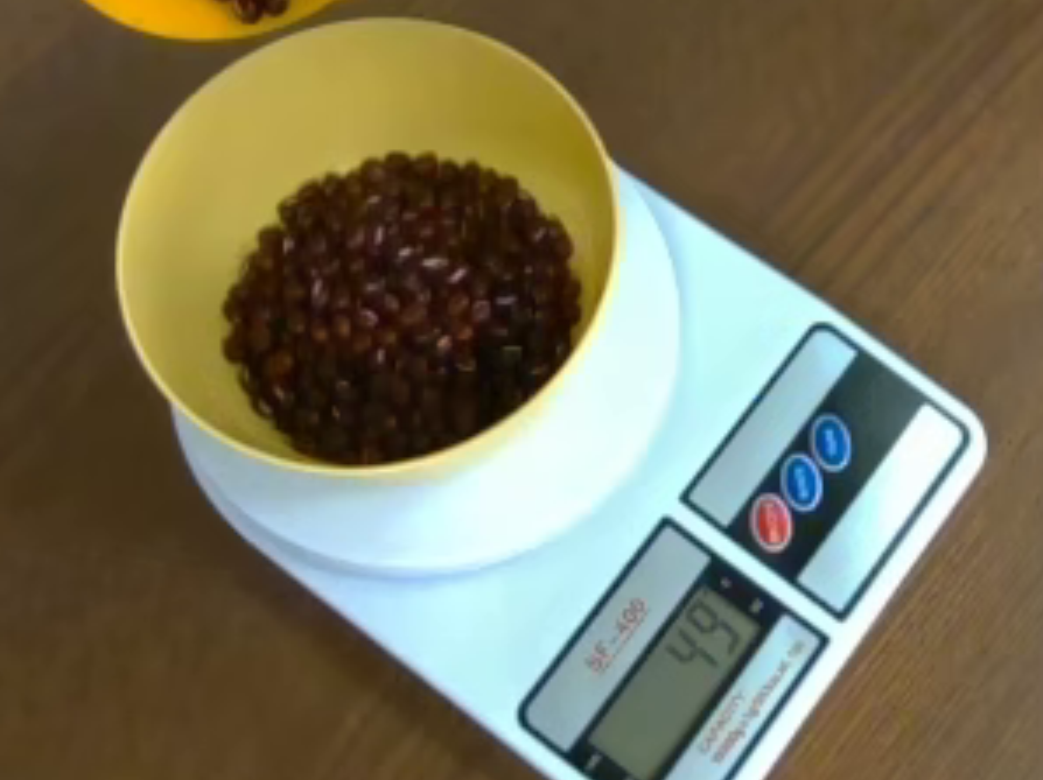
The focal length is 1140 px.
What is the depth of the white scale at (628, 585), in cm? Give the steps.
Physical size ~ 15.1 cm
Edge pixels: (418, 669), (735, 246)
Size in the image = sqrt((735 - 418)**2 + (669 - 246)**2) = 529 px
Distance from the camera = focal length * physical size / size in the image = 1140 * 15.1 / 529 = 32.5 cm
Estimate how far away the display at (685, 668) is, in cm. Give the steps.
Physical size ~ 5.2 cm
Edge pixels: (616, 763), (732, 605)
Size in the image = sqrt((732 - 616)**2 + (763 - 605)**2) = 196 px
Distance from the camera = focal length * physical size / size in the image = 1140 * 5.2 / 196 = 30.2 cm
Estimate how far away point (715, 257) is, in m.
0.334
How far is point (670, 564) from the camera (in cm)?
31.0
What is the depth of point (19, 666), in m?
0.326
